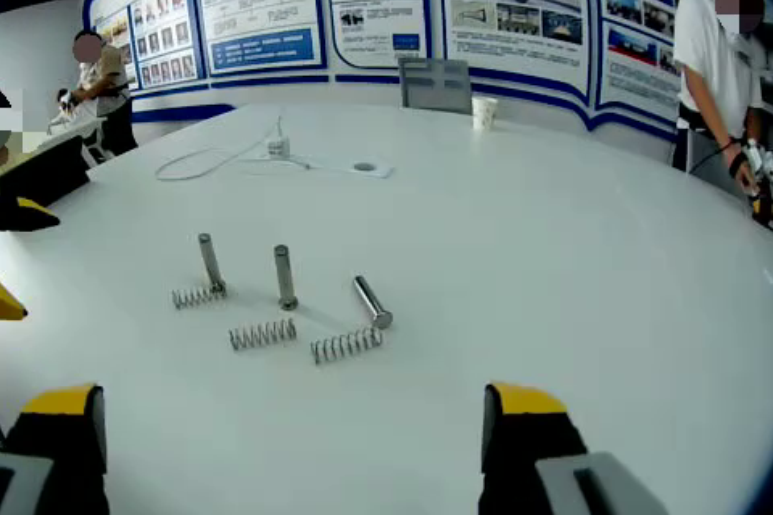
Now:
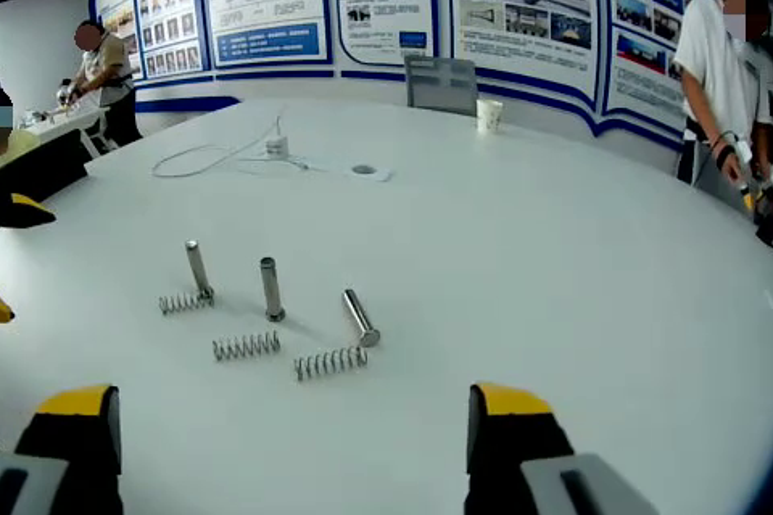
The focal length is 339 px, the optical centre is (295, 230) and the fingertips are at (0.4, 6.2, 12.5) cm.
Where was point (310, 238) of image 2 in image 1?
[316, 230]
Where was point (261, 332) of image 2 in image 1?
[277, 319]
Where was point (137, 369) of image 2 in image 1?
[151, 362]
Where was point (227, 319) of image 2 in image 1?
[240, 310]
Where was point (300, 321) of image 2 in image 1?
[313, 308]
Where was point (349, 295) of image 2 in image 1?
[359, 281]
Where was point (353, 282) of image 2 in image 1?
[362, 270]
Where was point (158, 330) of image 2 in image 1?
[171, 324]
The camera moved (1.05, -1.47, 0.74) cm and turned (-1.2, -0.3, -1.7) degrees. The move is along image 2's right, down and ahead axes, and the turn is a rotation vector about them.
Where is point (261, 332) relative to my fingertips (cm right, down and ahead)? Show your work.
In image 1: (277, 319)
Lens distortion: small
Corrected for the turn = (277, 319) rotated by (1.2, 0.3, 1.7) degrees = (276, 311)
Shift in y = 311 - 332 = -21 px
Pixels from centre = 311 - 230 = 81 px
Depth = (focal length * move down - pixels from centre * move ahead) / shift = (339 * (-1.47) - 81 * 0.74) / (-21) = (-498.33 - 59.94) / (-21) = -558.27 / (-21) = 26.6 cm
Right of the camera ≈ -2.8 cm
Down from the camera ≈ 8.3 cm
From the fingertips = (right, down, depth) - fingertips = (-2.8, 8.3, 26.6) - (0.4, 6.2, 12.5) = (-3.2, 2.1, 14.1) cm
Between the fingers? no
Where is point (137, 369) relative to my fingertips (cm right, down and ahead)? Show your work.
In image 1: (151, 362)
Lens distortion: too large to triangulate
Estimated depth ≈ 23.3 cm
Right of the camera ≈ -12.6 cm
Down from the camera ≈ 11.0 cm
From the fingertips = (right, down, depth) - fingertips = (-12.6, 11.0, 23.3) - (0.4, 6.2, 12.5) = (-13.0, 4.8, 10.8) cm
Between the fingers? no
